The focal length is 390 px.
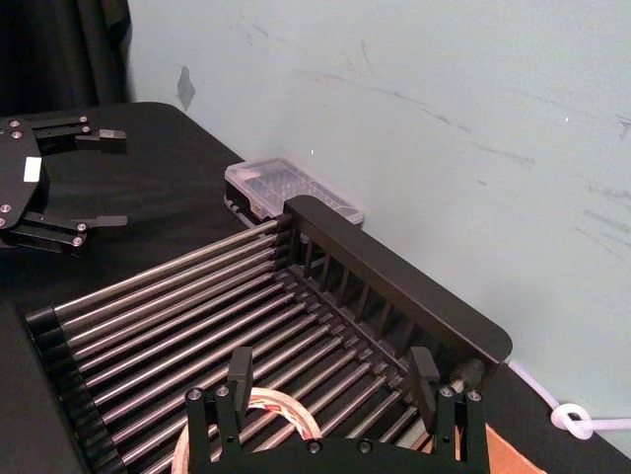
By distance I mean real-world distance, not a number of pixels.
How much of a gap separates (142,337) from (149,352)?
0.61 inches

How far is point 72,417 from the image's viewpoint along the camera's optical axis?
0.247 meters

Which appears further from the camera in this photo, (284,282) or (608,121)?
(284,282)

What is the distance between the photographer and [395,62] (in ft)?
1.105

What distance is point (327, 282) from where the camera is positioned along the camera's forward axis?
14.00 inches

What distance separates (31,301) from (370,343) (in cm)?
29.8

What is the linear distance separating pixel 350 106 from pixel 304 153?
10.3cm

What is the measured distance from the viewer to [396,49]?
0.332 meters

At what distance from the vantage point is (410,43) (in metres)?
0.320

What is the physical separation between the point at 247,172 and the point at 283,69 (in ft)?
0.424

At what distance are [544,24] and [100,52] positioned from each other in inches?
32.50

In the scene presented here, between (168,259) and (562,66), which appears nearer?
(562,66)

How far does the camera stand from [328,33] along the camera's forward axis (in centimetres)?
38.6

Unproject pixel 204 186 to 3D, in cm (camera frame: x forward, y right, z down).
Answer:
(52.3, -15.3, -7.6)

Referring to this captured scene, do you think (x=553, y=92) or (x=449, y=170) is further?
(x=449, y=170)

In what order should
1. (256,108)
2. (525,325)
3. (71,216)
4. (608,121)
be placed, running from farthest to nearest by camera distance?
(256,108) → (71,216) → (525,325) → (608,121)

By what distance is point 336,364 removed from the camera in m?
0.312

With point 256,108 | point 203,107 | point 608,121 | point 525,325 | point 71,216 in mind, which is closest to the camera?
point 608,121

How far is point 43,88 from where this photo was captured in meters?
0.802

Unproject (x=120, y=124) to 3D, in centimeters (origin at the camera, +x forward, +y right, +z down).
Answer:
(64.3, -32.9, -19.6)

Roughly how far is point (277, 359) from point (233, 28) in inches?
17.21

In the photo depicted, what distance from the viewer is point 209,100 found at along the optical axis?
62.5 centimetres

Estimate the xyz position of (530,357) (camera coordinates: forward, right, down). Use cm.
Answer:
(32.8, 18.2, 9.8)
